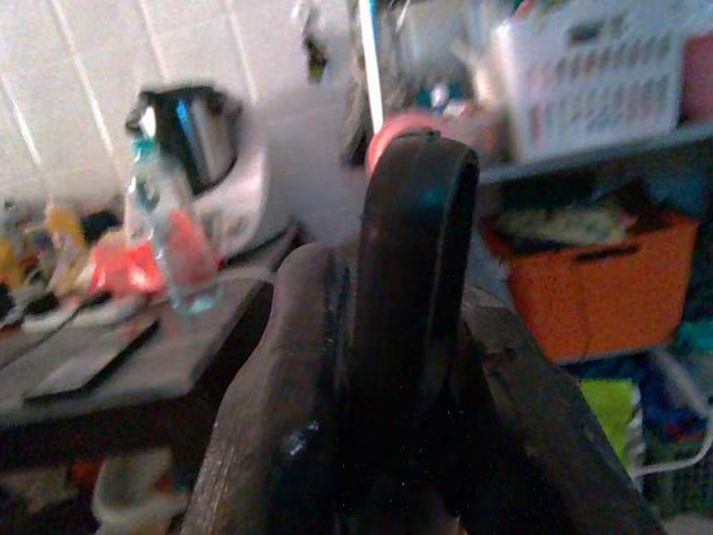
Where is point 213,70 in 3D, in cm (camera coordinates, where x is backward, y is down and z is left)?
(-92.3, -40.2, 30.4)

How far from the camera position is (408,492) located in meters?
0.067

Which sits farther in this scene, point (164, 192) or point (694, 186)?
point (694, 186)

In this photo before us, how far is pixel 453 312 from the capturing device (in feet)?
0.207

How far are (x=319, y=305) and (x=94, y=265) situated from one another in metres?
0.729

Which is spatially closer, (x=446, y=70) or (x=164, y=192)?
(x=164, y=192)

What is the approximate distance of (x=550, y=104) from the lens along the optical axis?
1.950 feet

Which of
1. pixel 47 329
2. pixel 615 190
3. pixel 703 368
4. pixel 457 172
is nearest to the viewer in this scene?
pixel 457 172

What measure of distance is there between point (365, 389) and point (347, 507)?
20 millimetres

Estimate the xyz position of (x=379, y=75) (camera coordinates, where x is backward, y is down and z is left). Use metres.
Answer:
(-0.603, -0.256, -0.026)

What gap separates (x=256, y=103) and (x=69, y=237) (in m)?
0.460

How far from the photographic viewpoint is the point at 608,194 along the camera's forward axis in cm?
86.8

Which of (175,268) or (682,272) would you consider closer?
(175,268)

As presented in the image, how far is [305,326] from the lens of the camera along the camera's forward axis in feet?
0.218

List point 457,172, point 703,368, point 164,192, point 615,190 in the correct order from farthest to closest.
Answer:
point 615,190 → point 703,368 → point 164,192 → point 457,172

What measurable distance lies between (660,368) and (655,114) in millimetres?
474

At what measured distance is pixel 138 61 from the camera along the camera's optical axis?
91.6 cm

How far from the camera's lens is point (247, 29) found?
0.896 m

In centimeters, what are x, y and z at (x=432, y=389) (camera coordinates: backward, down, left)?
(-6.4, 1.8, -1.0)

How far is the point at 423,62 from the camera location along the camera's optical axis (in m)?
0.848

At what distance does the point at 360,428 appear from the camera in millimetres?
65

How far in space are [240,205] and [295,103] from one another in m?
0.294

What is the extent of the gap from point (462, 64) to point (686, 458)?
0.827 meters
